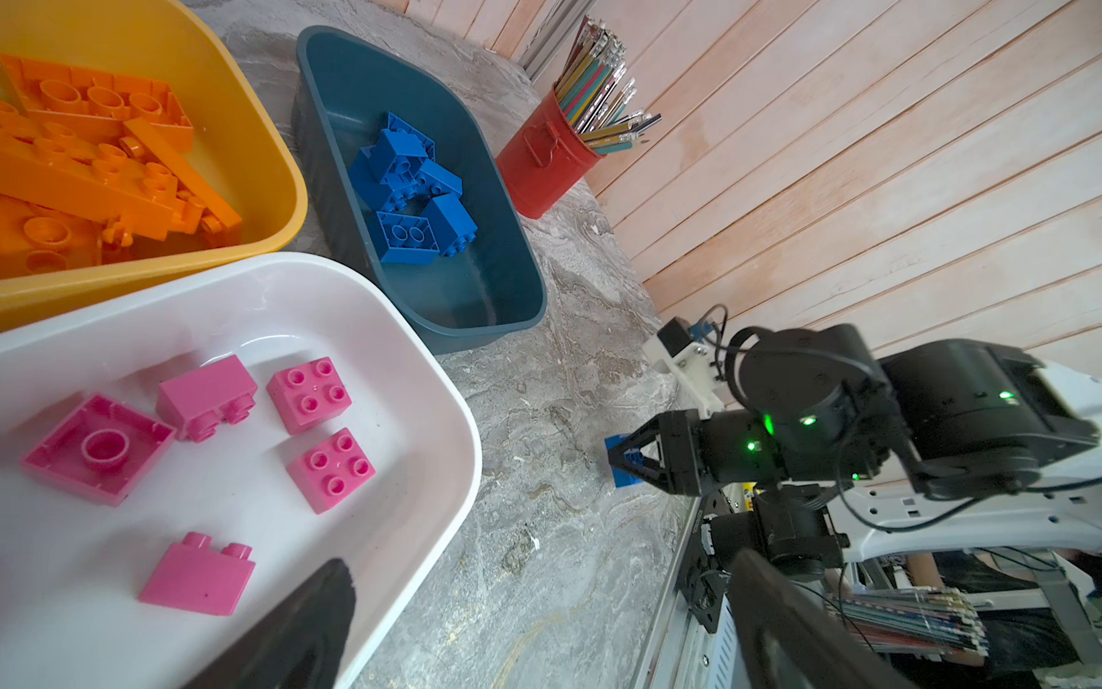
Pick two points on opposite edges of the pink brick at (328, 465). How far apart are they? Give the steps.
Real span ≈ 3.1 cm
Edge pixels: (315, 446), (348, 495)
Span in the image = sqrt((348 - 315)^2 + (495 - 446)^2) = 59 px
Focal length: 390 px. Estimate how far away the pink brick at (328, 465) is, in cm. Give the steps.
Distance from the camera = focal length * real span / span in the image = 390 * 3.1 / 59 = 20.5 cm
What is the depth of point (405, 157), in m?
0.300
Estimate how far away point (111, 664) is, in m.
0.153
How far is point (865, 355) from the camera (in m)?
0.222
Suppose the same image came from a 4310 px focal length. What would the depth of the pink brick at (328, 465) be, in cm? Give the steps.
Distance from the camera = focal length * real span / span in the image = 4310 * 3.1 / 59 = 226.5 cm
